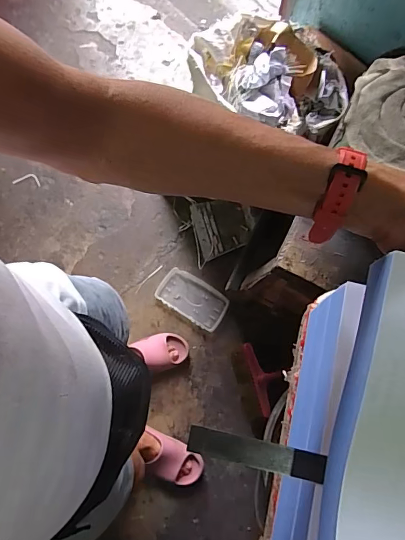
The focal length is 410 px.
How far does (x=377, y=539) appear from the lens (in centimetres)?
26.8

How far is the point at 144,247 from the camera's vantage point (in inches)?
60.99

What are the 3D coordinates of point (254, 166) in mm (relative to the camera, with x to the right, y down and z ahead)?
(38, -77, 303)

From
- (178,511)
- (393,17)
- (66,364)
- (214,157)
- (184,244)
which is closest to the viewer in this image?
(214,157)

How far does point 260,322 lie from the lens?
143.6cm

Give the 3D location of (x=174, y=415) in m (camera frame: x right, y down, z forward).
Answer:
(-0.093, 0.486, 1.361)

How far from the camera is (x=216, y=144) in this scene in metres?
0.297

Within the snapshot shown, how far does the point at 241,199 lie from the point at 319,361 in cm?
27.3

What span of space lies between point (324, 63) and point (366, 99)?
1.539 feet

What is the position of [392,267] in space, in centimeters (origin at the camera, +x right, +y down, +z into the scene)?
(13.3, -0.2, 28.5)

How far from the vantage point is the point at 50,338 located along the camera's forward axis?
0.348 metres

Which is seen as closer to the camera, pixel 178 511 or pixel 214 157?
pixel 214 157

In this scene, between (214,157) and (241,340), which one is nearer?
(214,157)

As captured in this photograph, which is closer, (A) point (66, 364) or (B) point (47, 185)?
(A) point (66, 364)

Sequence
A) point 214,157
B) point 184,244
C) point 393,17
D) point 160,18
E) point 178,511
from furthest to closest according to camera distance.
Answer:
1. point 160,18
2. point 184,244
3. point 178,511
4. point 393,17
5. point 214,157

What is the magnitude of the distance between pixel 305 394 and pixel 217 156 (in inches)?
13.48

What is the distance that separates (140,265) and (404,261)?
50.99 inches

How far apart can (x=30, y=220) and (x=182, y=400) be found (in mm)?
906

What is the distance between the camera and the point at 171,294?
1484mm

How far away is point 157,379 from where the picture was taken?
1406mm

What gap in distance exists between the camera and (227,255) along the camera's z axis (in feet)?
4.973

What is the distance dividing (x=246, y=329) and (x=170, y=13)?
1564 mm

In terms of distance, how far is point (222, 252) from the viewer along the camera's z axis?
1.521m
